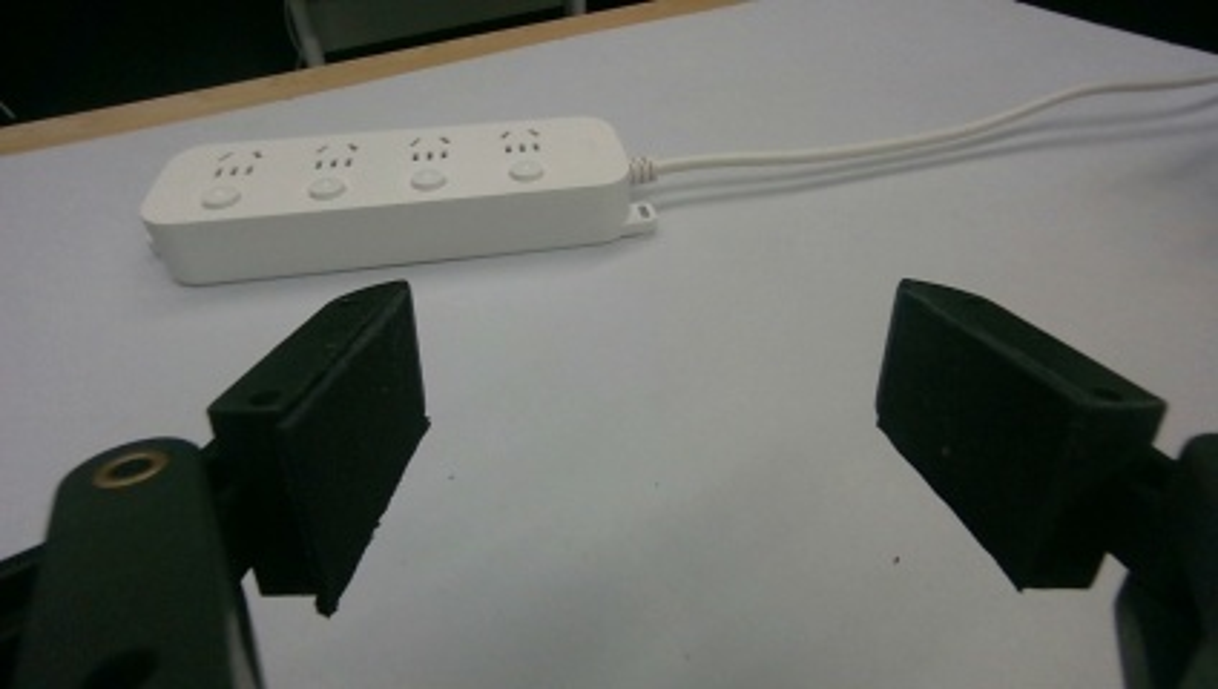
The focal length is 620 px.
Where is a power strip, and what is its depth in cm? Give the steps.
Pixel: (320, 205)
Opposite edges: (145, 221), (628, 172)
Size in pixels = sqrt((628 - 145)^2 + (221 - 172)^2) = 485 px
Physical size: about 19.5 cm
Depth = focal length * physical size / size in pixels = 620 * 19.5 / 485 = 24.9 cm
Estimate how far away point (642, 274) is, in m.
0.273
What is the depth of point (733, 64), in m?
0.454
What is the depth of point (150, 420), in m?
0.212
